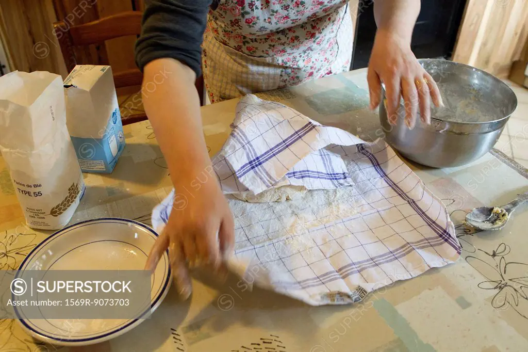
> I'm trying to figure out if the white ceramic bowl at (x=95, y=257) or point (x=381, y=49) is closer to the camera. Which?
white ceramic bowl at (x=95, y=257)
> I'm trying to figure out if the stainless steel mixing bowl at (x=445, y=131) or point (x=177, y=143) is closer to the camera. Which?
point (x=177, y=143)
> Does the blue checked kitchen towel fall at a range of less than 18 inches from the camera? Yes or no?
No.
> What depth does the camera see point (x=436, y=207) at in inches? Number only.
37.0
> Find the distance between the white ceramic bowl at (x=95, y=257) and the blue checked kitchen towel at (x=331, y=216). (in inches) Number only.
14.8
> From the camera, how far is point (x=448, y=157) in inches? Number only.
39.7
